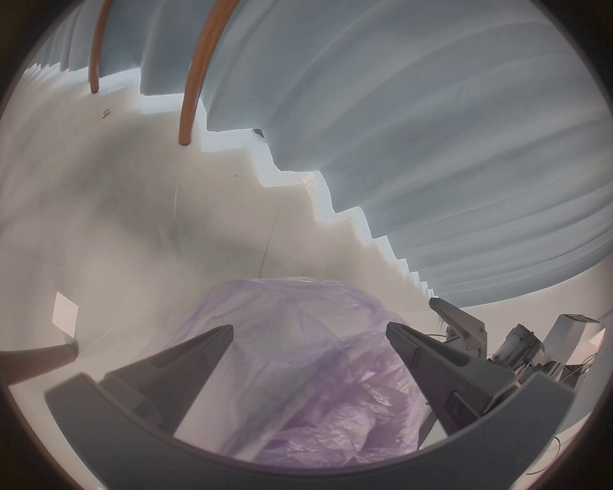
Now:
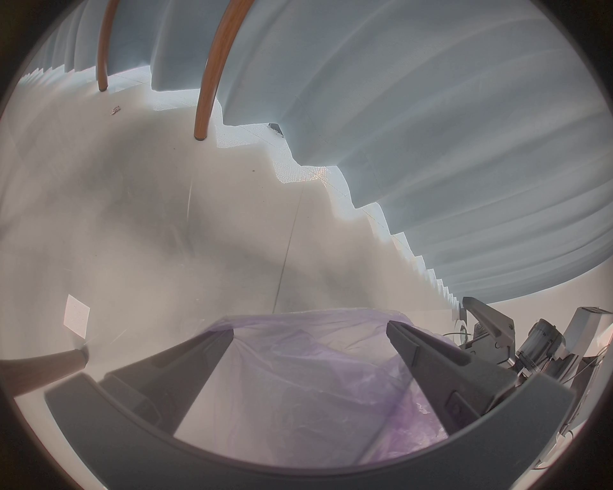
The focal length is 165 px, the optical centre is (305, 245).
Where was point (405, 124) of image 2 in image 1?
[386, 131]
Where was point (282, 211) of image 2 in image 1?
[261, 216]
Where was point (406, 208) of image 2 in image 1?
[388, 212]
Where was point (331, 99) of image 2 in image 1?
[310, 107]
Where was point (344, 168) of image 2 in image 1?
[326, 173]
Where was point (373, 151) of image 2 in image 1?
[353, 157]
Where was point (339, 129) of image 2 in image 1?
[317, 136]
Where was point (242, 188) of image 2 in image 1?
[223, 192]
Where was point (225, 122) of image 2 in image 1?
[209, 128]
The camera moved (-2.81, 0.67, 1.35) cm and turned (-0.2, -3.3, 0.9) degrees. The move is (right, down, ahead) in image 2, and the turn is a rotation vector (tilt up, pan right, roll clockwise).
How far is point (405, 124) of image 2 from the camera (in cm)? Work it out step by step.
Match in image 1: (386, 131)
Lens distortion: too large to triangulate
Depth by eye ~ 29.0 cm
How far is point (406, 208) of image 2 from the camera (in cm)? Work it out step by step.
Match in image 1: (388, 212)
Lens distortion: too large to triangulate
Depth by eye ~ 49.8 cm
